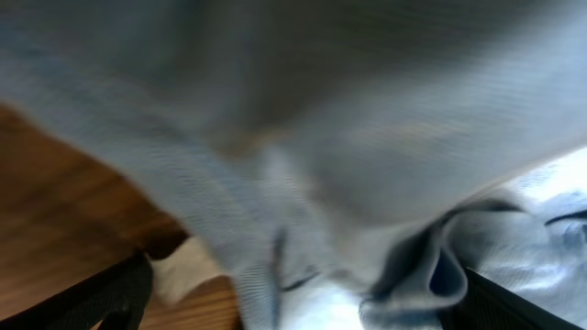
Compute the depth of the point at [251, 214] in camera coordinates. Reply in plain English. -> The point at [251, 214] sits about 85 millimetres away.
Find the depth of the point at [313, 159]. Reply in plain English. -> Approximately 73 millimetres.
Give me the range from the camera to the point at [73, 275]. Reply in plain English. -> Depth: 93 millimetres.
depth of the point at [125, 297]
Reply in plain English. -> Estimated at 81 millimetres.
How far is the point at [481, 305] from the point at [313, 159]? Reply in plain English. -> Approximately 55 millimetres.
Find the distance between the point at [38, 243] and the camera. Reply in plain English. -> I'd say 81 millimetres.
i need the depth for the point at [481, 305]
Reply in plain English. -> Estimated at 73 millimetres.
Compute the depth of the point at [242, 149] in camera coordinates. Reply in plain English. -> Approximately 68 millimetres.
